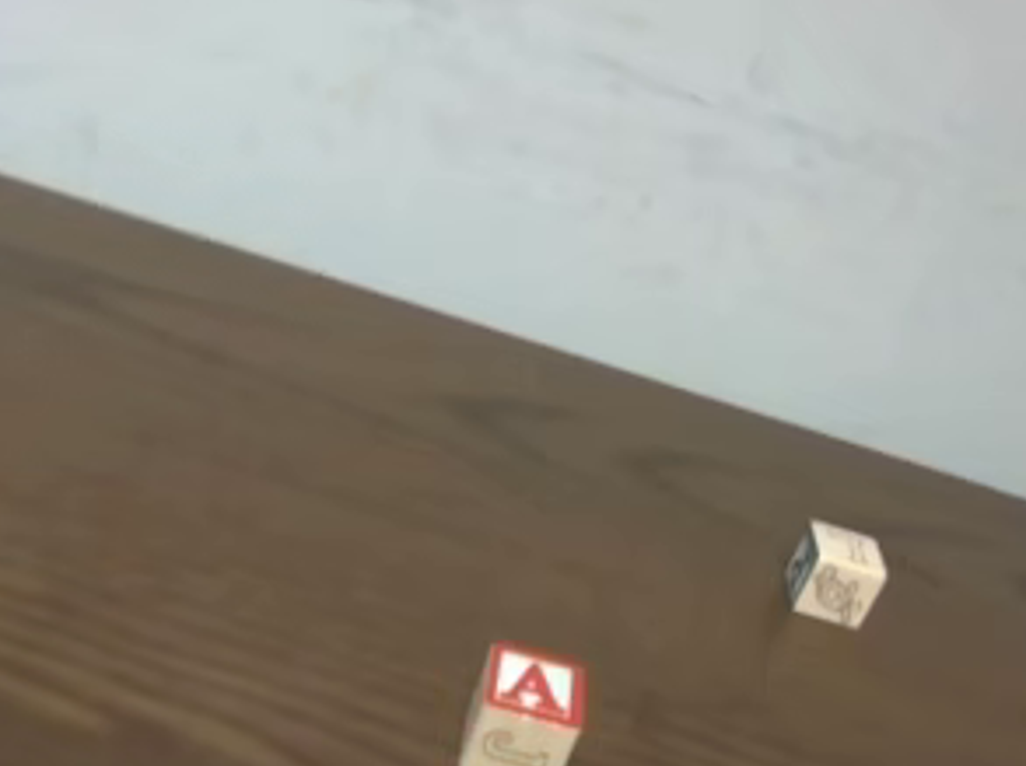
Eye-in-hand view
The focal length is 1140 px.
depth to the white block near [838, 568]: 0.46 m
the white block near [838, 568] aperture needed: 0.04 m
